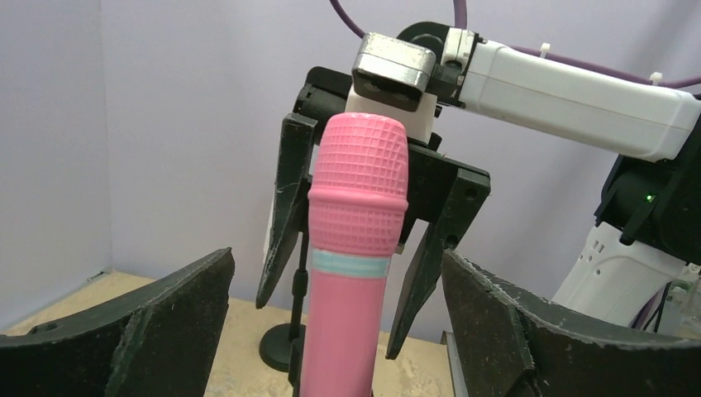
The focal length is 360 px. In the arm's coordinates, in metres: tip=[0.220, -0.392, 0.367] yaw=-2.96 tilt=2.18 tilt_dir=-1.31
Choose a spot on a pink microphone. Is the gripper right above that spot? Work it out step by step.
Pink microphone: at (355, 240)
Going straight down, the gripper lands at: (336, 259)
Offset right in the image ≈ 0.006 m
Offset up in the image ≈ 0.000 m
Image right, in the arm's axes = (cos(yaw), sin(yaw)) = (cos(-2.96), sin(-2.96)) = (-0.984, -0.181)
Image up, in the arm's axes = (-sin(yaw), cos(yaw)) = (0.181, -0.984)
Move = offset right · image right + offset up · image up = 0.006 · (-0.984, -0.181) + 0.000 · (0.181, -0.984) = (-0.006, -0.001) m
New position = tip + move = (0.220, -0.392) + (-0.006, -0.001) = (0.214, -0.393) m
Distance to move = √((-0.006)² + (-0.001)²) = 0.006 m
Lined up (within 0.02 m)? 0.006 < 0.02, so yes
